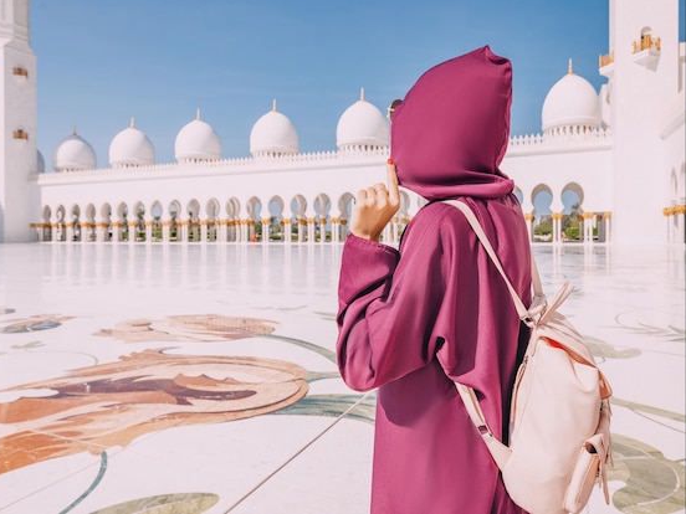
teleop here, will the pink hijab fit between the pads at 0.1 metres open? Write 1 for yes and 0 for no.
0
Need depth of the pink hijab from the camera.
About 1.6 metres
